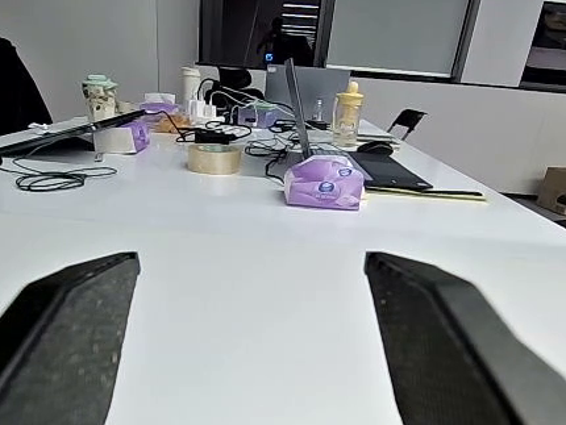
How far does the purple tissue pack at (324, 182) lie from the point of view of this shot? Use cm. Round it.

63 cm

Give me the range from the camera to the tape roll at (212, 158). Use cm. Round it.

80 cm

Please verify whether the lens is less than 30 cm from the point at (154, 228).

No

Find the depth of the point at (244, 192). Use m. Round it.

0.70 m

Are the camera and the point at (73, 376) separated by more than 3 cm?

Yes

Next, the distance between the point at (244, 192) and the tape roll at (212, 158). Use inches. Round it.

6 in

